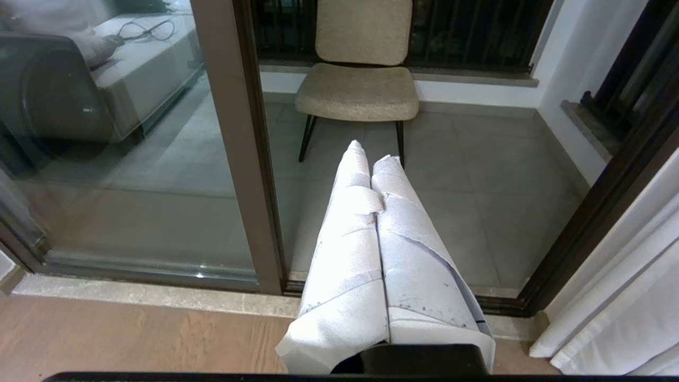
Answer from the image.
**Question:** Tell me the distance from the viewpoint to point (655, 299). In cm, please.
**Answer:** 76.0

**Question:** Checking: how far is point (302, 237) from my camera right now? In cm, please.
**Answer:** 156.1

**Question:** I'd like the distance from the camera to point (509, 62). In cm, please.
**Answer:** 230.6

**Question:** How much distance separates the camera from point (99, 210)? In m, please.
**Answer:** 1.094

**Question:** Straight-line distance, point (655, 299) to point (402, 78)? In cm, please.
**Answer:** 153.5

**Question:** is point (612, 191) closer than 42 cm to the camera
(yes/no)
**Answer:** No.

